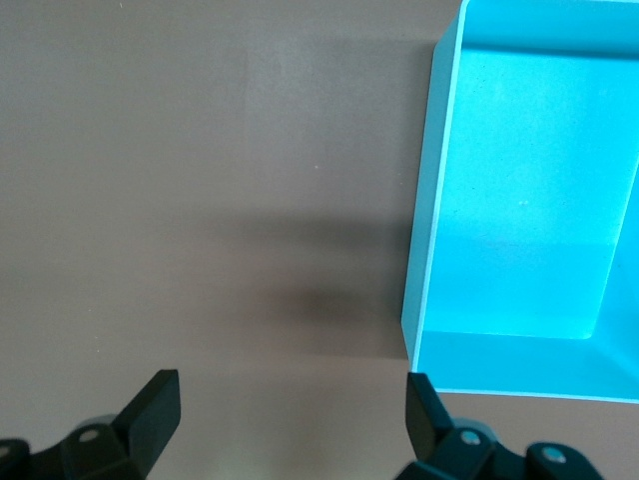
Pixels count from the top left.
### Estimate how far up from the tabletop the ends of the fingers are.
0.256 m

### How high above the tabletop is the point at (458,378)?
0.087 m

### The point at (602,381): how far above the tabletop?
0.080 m

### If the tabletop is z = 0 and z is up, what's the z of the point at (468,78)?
0.000 m

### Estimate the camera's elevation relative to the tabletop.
0.400 m

